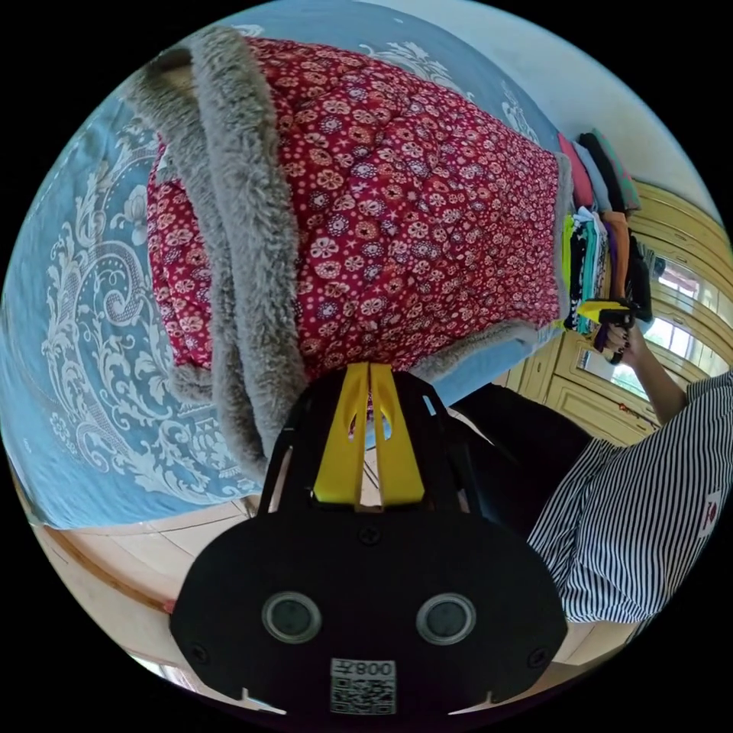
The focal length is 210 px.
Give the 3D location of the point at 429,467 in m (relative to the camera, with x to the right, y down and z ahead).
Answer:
(0.020, 0.033, 0.069)

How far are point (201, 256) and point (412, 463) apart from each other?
0.447ft

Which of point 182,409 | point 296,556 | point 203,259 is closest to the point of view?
point 296,556

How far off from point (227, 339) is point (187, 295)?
0.114 feet

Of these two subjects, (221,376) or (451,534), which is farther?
(221,376)

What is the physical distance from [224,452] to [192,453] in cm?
3.0

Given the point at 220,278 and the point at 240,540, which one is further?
the point at 220,278

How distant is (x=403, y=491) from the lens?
0.064m

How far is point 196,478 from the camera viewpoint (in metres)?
0.147

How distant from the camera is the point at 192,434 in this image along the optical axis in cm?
13.7

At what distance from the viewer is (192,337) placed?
0.095 meters

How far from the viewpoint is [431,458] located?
7.2cm

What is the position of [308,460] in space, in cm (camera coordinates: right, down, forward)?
(-2.2, 3.1, 7.1)

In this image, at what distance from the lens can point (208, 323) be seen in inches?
3.75

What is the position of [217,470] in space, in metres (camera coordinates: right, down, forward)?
(-0.143, 0.090, 0.156)

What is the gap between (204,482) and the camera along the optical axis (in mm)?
152

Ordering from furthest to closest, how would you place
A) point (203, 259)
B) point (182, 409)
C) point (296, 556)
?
point (182, 409) > point (203, 259) > point (296, 556)

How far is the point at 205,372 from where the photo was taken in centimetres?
10.5

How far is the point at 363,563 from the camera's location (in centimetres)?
4.0

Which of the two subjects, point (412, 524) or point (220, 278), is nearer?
point (412, 524)

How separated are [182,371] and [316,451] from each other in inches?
4.00

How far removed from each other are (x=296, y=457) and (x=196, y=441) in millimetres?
142
